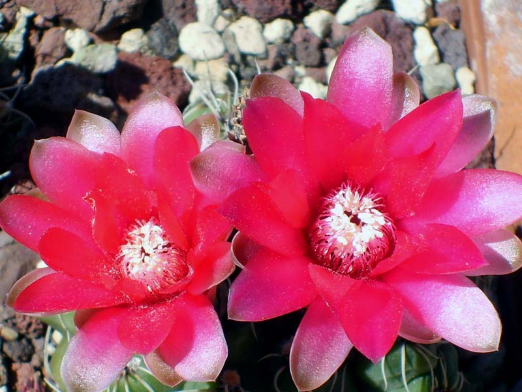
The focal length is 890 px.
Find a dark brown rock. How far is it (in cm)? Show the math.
Location: (145, 80)
Endpoints: (107, 77), (188, 83)
Size in the image = sqrt((188 - 107)**2 + (83 - 77)**2) = 81 px
Actual size ~ 1.6 cm
Depth = focal length * actual size / size in the image = 890 * 1.6 / 81 = 17.6 cm
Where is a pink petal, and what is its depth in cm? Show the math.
Location: (449, 308)
Endpoints: (389, 272), (499, 338)
Size in the image = sqrt((499 - 389)**2 + (338 - 272)**2) = 128 px
Actual size ~ 1.6 cm
Depth = focal length * actual size / size in the image = 890 * 1.6 / 128 = 11.1 cm
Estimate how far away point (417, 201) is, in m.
0.116
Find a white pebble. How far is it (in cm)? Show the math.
Location: (201, 42)
Endpoints: (179, 32), (224, 52)
Size in the image = sqrt((224 - 179)**2 + (52 - 32)**2) = 49 px
Actual size ~ 1.0 cm
Depth = focal length * actual size / size in the image = 890 * 1.0 / 49 = 18.2 cm
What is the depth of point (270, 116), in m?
0.113
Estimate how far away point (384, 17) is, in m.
0.190
